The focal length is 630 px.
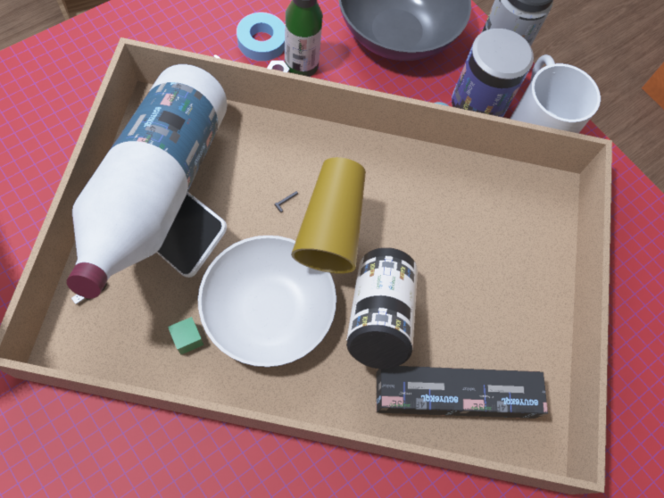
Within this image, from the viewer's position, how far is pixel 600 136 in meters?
0.847

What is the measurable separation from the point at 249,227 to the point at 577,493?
0.458m

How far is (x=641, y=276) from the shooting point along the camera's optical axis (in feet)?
2.535

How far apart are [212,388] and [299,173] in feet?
0.920

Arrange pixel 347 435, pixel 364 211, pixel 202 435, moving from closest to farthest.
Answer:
pixel 347 435
pixel 202 435
pixel 364 211

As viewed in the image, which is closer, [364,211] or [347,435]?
[347,435]

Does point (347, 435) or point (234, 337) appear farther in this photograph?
point (234, 337)

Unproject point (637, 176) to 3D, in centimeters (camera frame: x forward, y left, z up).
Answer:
(82.8, -40.1, 9.5)

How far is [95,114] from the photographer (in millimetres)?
715

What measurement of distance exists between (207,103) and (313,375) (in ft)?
1.074

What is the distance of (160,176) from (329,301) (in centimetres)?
22.3

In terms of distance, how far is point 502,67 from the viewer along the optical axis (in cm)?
74.0

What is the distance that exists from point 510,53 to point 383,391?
42.1 centimetres

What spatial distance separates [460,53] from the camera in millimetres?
883

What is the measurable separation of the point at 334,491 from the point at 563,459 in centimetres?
24.9

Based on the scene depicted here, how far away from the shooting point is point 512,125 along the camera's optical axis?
75.4 centimetres

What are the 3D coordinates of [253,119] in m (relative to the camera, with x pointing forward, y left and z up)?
(0.813, 0.100, 0.167)

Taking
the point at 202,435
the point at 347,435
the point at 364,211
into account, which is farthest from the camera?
the point at 364,211

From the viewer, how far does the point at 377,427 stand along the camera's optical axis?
0.677 metres

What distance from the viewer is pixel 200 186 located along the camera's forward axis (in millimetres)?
771

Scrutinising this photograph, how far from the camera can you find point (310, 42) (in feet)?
2.573

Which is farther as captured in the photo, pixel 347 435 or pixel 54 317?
pixel 54 317

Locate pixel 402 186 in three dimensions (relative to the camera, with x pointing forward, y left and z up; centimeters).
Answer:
(79.2, -8.9, 7.8)
